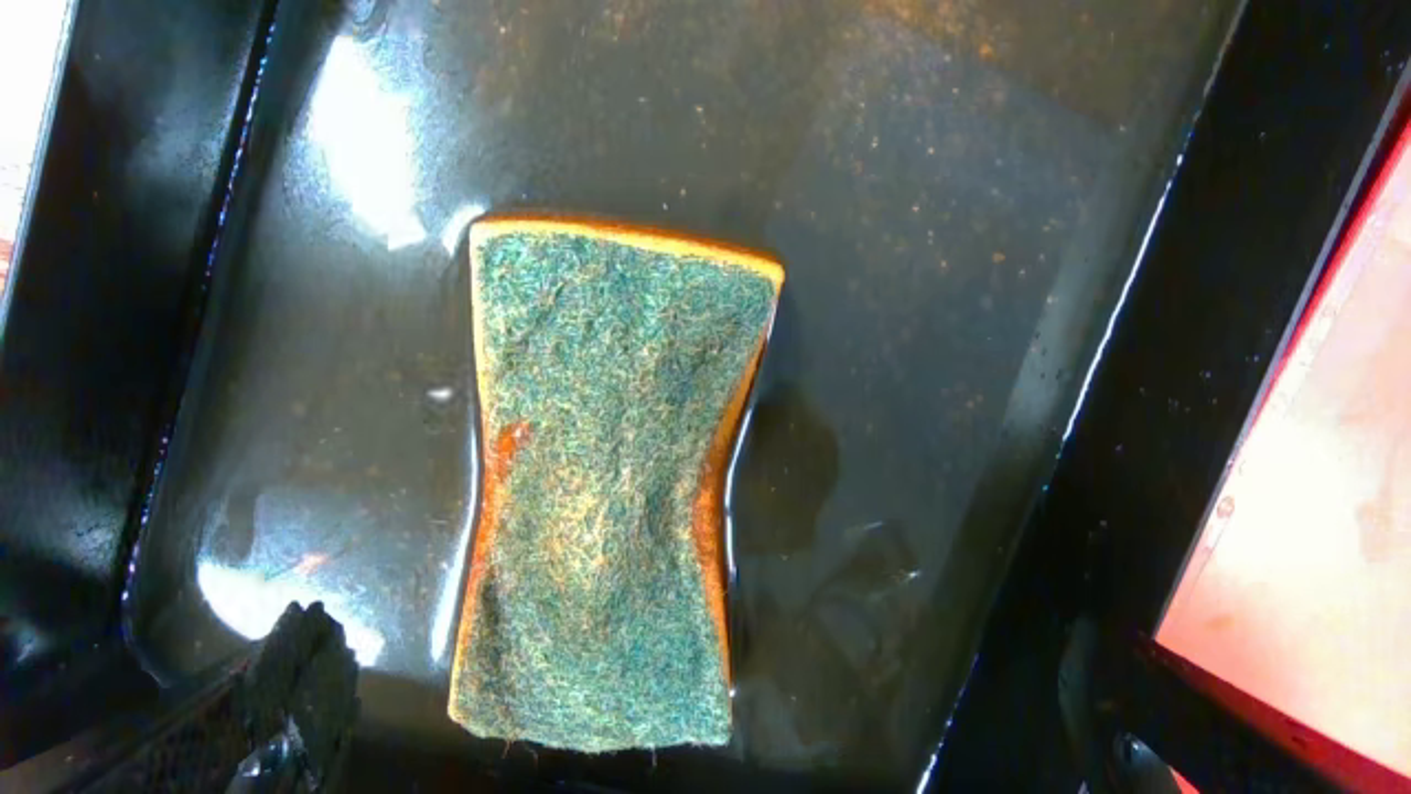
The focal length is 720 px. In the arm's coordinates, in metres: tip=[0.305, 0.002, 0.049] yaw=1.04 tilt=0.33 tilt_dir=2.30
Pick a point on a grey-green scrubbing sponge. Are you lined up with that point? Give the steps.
Grey-green scrubbing sponge: pixel (552, 636)
Going straight down, the gripper lands at: (681, 553)
Error right in the image ≈ -0.023 m
Error up in the image ≈ -0.014 m
Image right, in the arm's axes = (cos(yaw), sin(yaw)) = (cos(1.04), sin(1.04)) = (0.506, 0.862)
Image up, in the arm's axes = (-sin(yaw), cos(yaw)) = (-0.862, 0.506)
Move = error right * image right + error up * image up = -0.023 * (0.506, 0.862) + (-0.014) * (-0.862, 0.506) = (0.000, -0.027) m
Goal = tip + move = (0.305, 0.002) + (0.000, -0.027) = (0.305, -0.025) m
Length of the move = sqrt(0.000^2 + (-0.027)^2) = 0.027 m
Lined up (within 0.02 m)? 0.027 >= 0.02, so no
